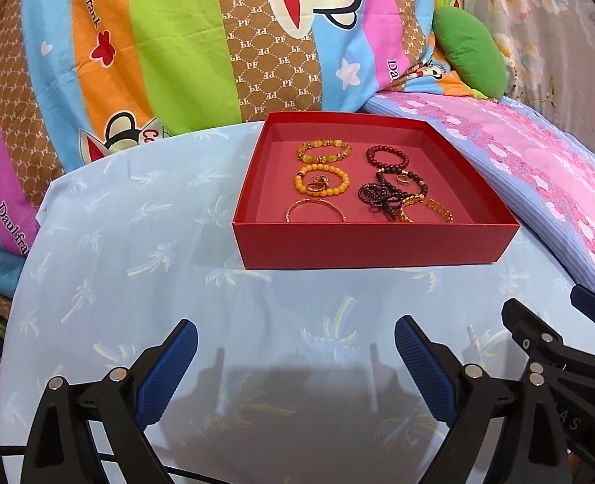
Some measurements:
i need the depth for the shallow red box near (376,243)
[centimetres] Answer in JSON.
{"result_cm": 17.8}
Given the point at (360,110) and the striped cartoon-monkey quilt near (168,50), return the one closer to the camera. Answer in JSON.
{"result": "striped cartoon-monkey quilt near (168,50)"}
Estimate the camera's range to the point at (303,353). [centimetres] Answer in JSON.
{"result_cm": 15.6}
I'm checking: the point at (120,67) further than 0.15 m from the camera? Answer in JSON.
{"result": true}
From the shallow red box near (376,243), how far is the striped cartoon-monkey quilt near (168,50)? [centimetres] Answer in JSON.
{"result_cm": 38.9}
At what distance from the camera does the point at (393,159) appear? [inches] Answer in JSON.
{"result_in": 12.9}
